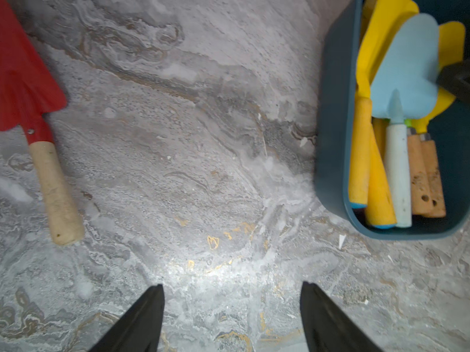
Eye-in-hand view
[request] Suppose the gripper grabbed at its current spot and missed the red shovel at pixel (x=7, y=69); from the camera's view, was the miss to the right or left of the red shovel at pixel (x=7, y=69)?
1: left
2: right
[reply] 2: right
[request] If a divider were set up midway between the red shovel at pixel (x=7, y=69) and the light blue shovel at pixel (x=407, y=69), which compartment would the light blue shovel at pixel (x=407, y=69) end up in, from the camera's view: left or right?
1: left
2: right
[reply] 2: right
